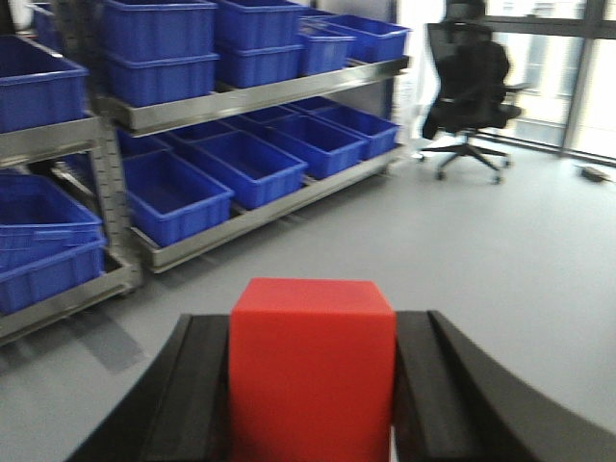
Relative to the camera, the red cube @ [313, 371] is deeper than the point at [495, 413] by 0.02 m.
The photo places the point at [68, 352] at a depth of 1.49 m.
Between the point at [271, 128] and the point at [302, 234], the one that comes first in depth is the point at [302, 234].
The range from the camera to the point at [326, 402] is 0.09 m.
The camera is separated from the point at [58, 72] by 1.74 m.
